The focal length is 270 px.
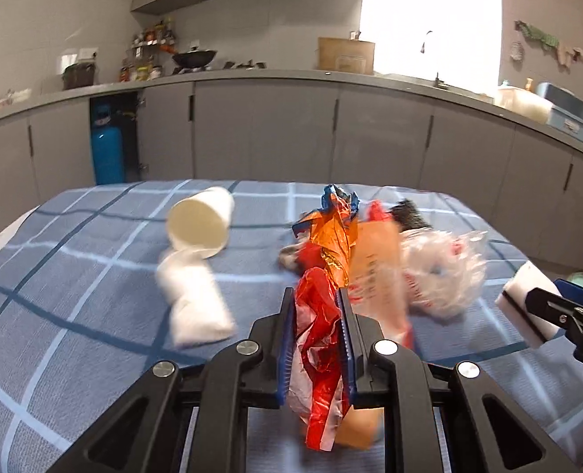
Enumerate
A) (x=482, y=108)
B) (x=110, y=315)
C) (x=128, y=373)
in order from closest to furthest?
(x=128, y=373) < (x=110, y=315) < (x=482, y=108)

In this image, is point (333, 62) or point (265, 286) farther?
point (333, 62)

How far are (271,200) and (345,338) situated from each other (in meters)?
0.360

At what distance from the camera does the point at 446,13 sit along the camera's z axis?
42.19 inches

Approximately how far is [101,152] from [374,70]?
5.823 ft

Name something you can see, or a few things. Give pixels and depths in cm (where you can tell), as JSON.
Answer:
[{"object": "white roll", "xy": [196, 306], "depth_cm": 20.5}, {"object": "paper cup", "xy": [200, 228], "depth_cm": 28.7}, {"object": "block", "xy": [520, 301], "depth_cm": 14.0}, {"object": "blue checked tablecloth", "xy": [69, 292]}]

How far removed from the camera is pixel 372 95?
104.6cm

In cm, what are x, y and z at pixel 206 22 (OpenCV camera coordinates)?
(-70.8, -165.4, 157.8)

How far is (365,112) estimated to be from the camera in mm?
1094

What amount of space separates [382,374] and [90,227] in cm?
41.5

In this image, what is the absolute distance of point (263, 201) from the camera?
1.393ft

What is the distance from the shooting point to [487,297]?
24.6 cm

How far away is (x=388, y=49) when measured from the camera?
4.371 ft

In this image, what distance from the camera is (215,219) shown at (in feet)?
0.918

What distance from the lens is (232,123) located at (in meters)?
1.327

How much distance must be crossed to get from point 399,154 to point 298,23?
1.181 metres

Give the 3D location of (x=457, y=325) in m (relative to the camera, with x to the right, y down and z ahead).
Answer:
(0.154, 0.085, 0.214)

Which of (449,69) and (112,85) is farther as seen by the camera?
(449,69)
